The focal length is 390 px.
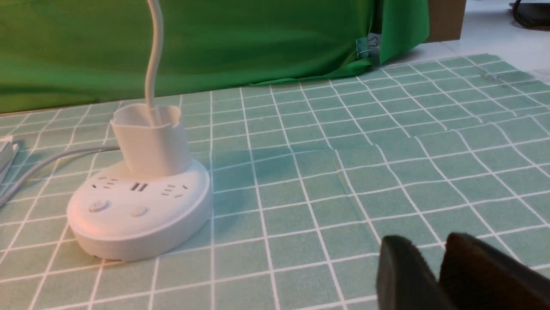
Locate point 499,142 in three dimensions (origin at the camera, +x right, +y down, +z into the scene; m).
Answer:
(0.259, -0.019, 0.450)

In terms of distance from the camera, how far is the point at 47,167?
18.82 inches

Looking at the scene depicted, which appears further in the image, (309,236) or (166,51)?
(166,51)

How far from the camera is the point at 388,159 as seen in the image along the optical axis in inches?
17.29

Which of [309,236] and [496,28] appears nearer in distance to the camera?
[309,236]

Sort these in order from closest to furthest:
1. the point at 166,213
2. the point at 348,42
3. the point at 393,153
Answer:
1. the point at 166,213
2. the point at 393,153
3. the point at 348,42

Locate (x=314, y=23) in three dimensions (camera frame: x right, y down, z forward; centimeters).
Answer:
(6.2, -21.1, 61.1)

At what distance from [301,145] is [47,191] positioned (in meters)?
0.294

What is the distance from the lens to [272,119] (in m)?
0.540

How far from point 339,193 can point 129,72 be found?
1.359 ft

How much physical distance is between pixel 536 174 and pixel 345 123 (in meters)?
0.217

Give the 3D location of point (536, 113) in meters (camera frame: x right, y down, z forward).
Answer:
(0.335, -0.058, 0.499)

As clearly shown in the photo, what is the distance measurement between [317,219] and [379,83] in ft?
1.063

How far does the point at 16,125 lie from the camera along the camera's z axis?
582 mm

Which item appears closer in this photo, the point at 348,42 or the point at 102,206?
the point at 102,206

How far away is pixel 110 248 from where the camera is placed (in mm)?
330

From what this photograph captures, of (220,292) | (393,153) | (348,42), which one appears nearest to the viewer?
(220,292)

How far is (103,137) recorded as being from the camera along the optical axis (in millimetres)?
531

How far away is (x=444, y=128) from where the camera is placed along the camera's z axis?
19.08 inches

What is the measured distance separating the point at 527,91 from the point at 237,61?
1.402 ft

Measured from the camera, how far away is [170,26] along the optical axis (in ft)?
1.937

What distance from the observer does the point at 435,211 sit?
36.5cm

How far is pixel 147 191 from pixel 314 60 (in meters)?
0.375
